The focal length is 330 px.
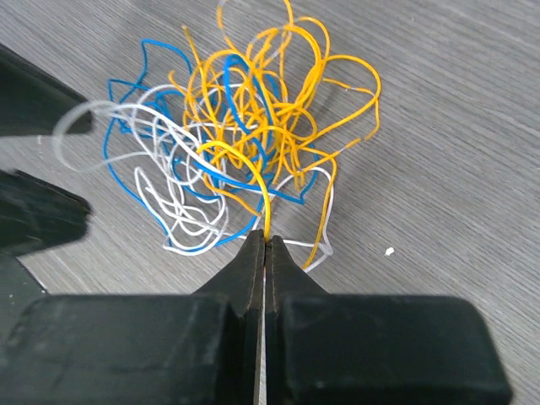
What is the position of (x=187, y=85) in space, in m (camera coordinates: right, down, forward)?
(-0.057, -0.079, 0.223)

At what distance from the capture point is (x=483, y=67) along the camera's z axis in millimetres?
171

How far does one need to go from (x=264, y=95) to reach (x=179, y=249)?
11.6cm

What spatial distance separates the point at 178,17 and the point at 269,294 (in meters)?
0.217

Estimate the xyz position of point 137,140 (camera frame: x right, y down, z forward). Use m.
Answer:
(-0.089, -0.041, 0.219)

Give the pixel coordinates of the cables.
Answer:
(252, 118)

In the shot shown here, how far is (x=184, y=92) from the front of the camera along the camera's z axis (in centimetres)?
22.0

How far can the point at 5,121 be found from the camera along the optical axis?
130 millimetres

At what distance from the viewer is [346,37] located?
192mm

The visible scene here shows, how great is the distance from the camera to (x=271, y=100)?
0.200m

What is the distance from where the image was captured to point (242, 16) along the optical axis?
0.211 metres

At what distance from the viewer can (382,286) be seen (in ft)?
0.611

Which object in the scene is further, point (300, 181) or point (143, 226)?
point (143, 226)

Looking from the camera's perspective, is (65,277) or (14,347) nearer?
(14,347)

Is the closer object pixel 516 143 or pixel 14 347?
pixel 14 347

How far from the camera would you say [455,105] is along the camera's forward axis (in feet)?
0.574

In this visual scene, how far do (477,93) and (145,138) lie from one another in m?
0.206

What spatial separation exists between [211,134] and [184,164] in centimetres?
2.9
